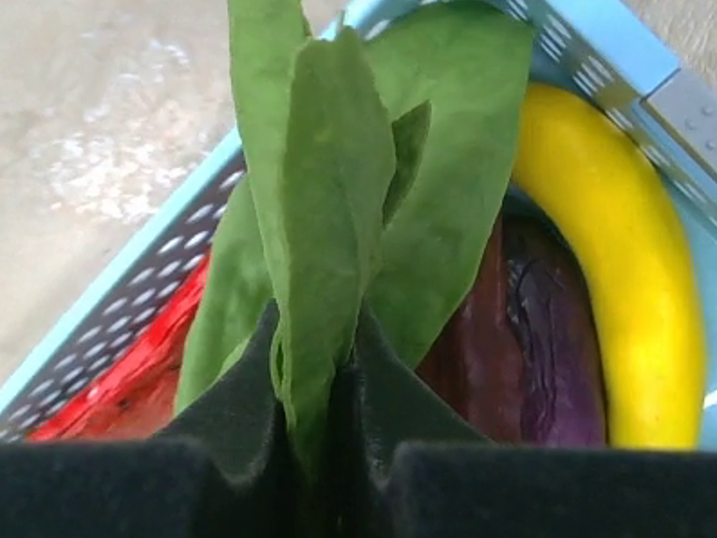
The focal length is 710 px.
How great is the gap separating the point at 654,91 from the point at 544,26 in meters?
0.039

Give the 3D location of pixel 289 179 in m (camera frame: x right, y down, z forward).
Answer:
(-0.009, -0.011, 0.087)

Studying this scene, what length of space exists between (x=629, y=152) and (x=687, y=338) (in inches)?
2.27

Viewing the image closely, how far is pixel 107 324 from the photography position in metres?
0.231

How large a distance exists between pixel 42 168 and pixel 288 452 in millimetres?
273

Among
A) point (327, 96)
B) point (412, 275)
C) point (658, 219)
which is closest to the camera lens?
point (327, 96)

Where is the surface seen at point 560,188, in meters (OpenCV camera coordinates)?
(0.061, -0.025, 0.218)

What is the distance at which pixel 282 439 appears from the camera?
82 mm

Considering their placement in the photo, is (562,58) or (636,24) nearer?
(636,24)

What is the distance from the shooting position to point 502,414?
204mm

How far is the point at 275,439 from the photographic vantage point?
7.9 cm

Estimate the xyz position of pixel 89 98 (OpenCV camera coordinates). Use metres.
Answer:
(-0.114, -0.072, 0.291)

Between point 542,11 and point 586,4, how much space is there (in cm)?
1.6

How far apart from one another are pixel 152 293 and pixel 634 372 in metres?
0.154

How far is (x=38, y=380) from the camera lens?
0.747ft

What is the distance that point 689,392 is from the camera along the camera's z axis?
8.51 inches

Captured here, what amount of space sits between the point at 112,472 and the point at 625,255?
20.2 cm

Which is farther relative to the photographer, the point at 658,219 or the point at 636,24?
the point at 658,219

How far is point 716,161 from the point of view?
159 mm

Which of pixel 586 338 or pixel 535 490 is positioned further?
pixel 586 338

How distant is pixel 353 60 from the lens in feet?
0.302

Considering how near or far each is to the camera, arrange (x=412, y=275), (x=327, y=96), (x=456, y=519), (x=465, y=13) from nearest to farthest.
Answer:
(x=456, y=519) < (x=327, y=96) < (x=412, y=275) < (x=465, y=13)

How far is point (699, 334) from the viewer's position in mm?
216
